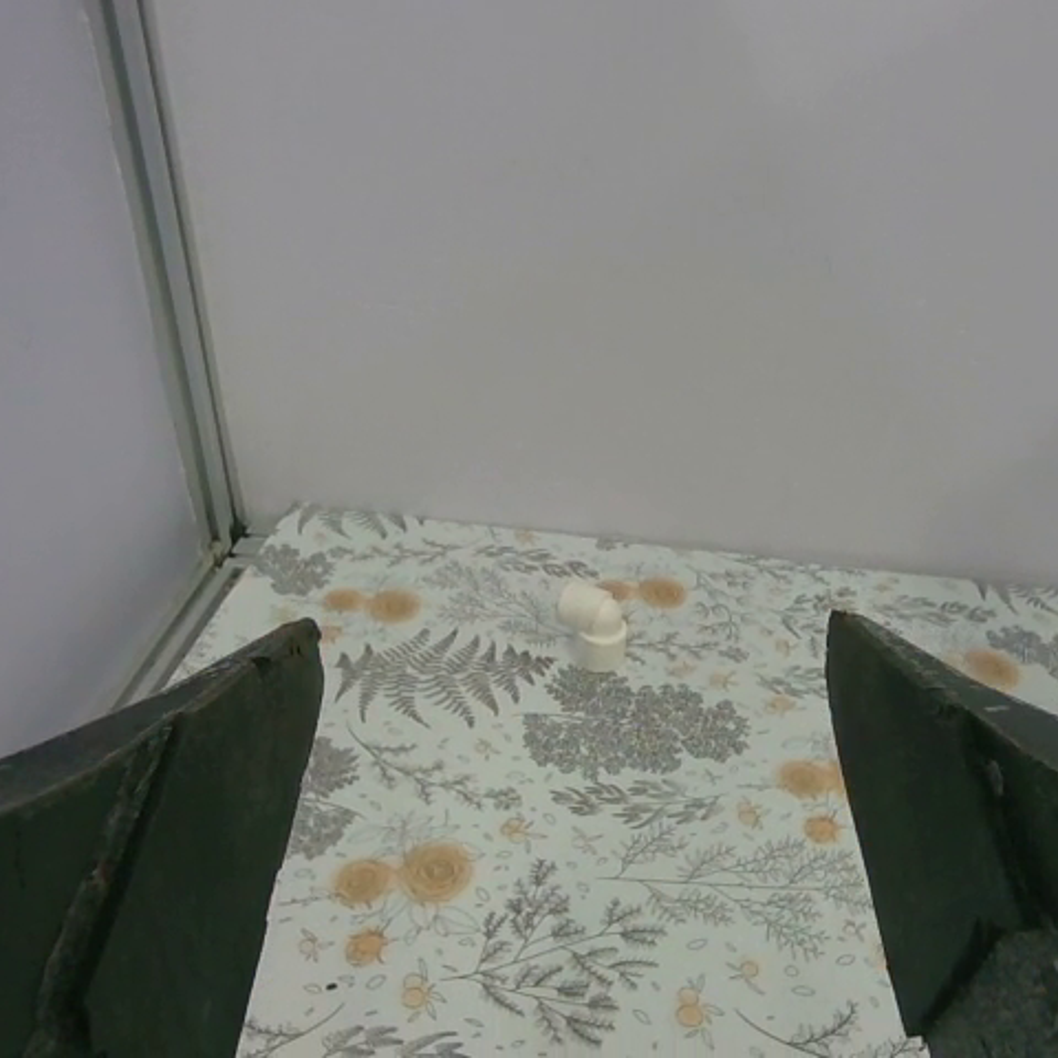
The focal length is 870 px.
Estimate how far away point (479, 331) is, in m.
0.672
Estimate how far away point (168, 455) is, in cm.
69.2
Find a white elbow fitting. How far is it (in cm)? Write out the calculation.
Position in the image: (589, 611)
Edge pixels: (576, 582), (614, 669)
Size in the image = √((614 - 576)² + (669 - 582)²) = 95 px
Physical size ≈ 7.1 cm
Distance = focal length · physical size / size in the image = 870 · 7.1 / 95 = 65.0 cm
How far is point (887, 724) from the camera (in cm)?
12.0
